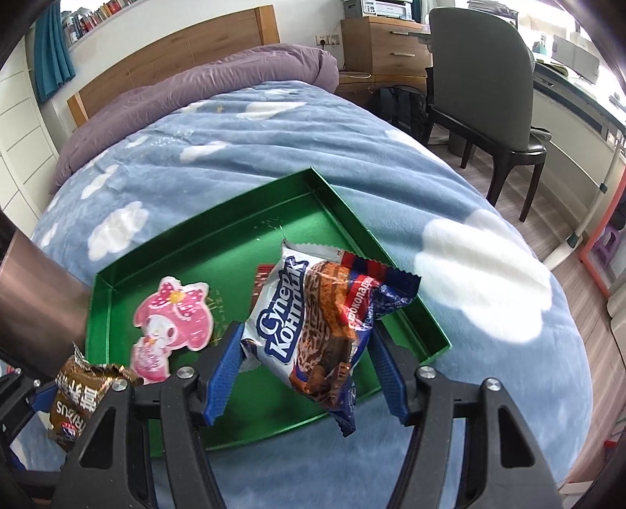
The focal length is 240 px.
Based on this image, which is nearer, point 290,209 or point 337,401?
point 337,401

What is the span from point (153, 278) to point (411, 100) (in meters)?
1.448

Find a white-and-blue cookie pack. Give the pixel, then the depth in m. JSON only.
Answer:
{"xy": [313, 325], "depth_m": 0.101}

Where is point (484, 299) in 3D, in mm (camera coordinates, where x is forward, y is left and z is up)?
(160, -150, -31)

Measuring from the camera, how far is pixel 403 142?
33.6 centimetres

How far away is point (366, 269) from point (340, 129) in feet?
1.156

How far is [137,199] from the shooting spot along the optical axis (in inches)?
13.39

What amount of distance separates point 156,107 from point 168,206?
2.830 ft

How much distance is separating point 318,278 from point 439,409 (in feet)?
0.234

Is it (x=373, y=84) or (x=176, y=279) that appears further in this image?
(x=373, y=84)

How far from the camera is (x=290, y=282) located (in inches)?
4.45

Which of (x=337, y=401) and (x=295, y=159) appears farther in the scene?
(x=295, y=159)

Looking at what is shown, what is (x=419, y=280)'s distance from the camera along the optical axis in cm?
9.6

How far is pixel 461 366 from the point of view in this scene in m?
0.136

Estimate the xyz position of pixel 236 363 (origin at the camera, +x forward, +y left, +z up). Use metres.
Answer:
(0.098, 0.031, -0.045)

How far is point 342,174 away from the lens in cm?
27.2

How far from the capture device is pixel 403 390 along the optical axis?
0.220 feet

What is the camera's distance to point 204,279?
0.725 ft
